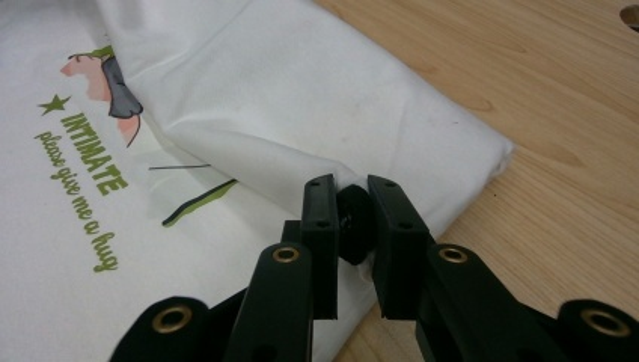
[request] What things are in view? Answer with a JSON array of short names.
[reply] ["white printed cloth", "black gripper", "wooden surface"]
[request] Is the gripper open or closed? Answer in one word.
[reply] Closed
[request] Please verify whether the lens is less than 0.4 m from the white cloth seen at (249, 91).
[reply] Yep.
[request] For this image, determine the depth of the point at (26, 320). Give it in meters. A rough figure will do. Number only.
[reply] 0.12
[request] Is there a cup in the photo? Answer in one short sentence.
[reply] No, there is no cup in view.
